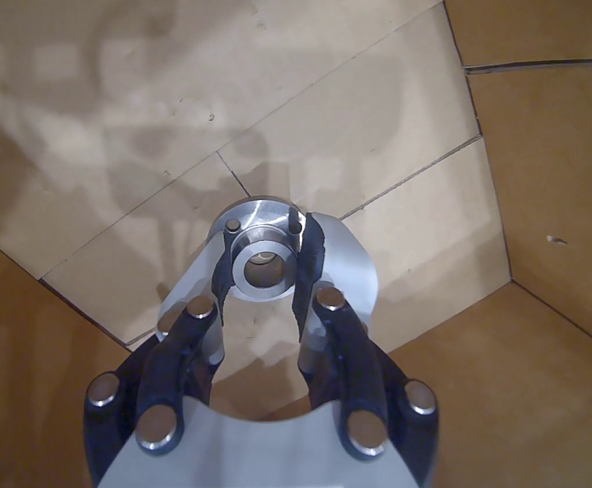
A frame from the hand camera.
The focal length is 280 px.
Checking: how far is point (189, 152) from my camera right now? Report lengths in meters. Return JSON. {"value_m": 0.118}
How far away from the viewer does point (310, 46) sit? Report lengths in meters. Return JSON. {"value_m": 0.113}
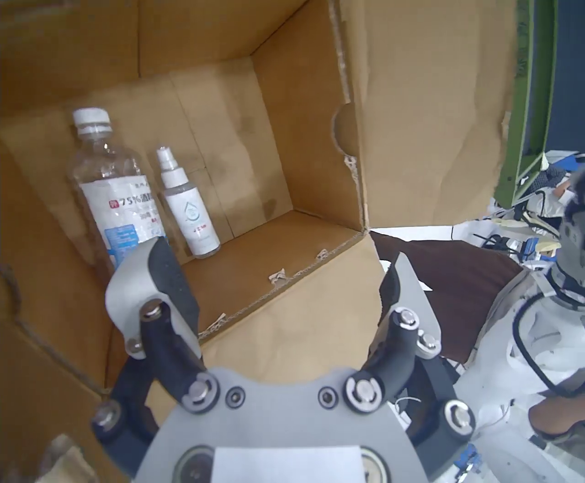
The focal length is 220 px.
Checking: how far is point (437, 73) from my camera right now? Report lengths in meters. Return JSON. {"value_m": 0.164}
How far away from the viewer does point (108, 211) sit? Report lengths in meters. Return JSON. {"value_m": 0.204}
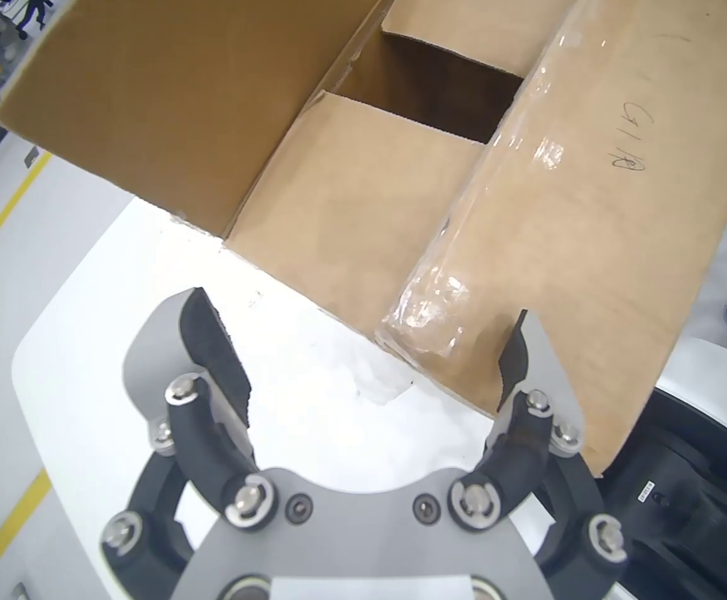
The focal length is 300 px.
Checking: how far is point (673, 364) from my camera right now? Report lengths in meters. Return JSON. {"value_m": 0.487}
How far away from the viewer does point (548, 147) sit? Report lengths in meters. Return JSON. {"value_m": 0.130}
